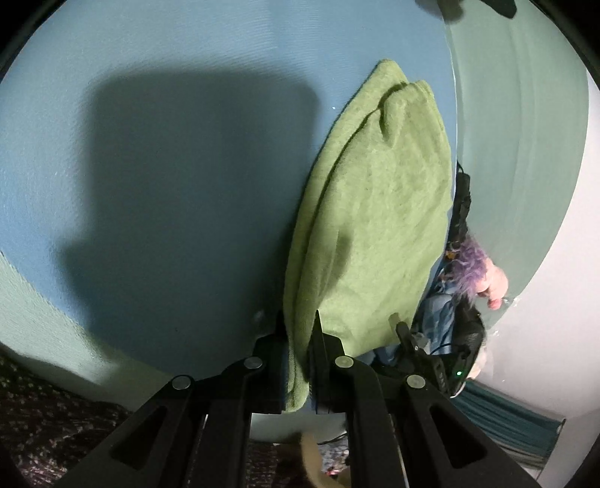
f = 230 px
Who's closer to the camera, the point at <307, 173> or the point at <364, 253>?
the point at <307, 173>
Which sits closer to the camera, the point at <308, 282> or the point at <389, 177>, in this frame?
the point at <308, 282>
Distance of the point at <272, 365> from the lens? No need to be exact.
about 78 mm
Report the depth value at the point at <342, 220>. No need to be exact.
about 111 mm
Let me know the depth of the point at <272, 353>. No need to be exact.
about 85 mm
